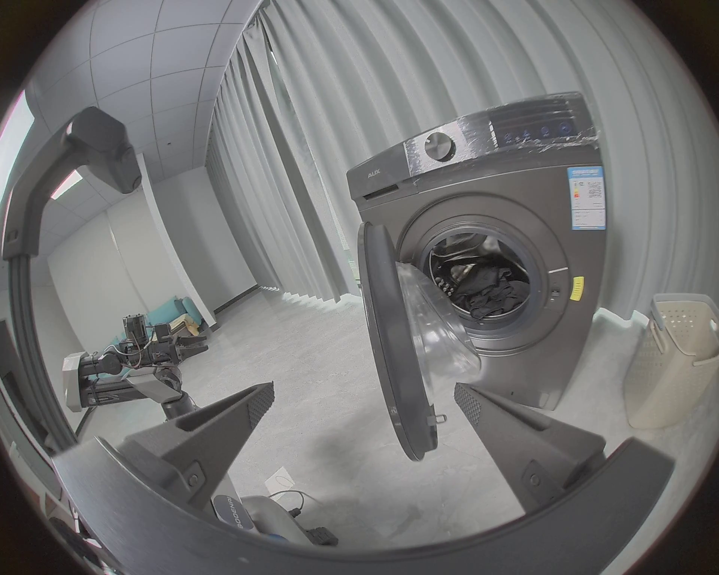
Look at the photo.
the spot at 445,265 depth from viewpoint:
31.2 inches
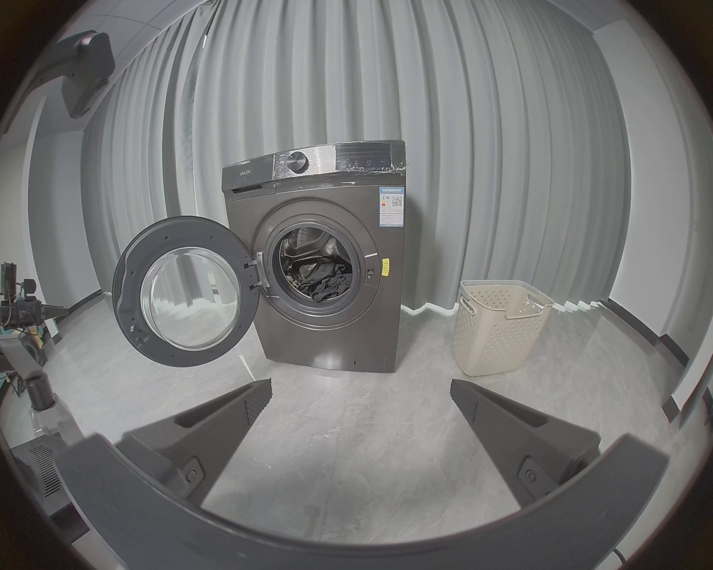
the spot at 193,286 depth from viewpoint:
49.2 inches
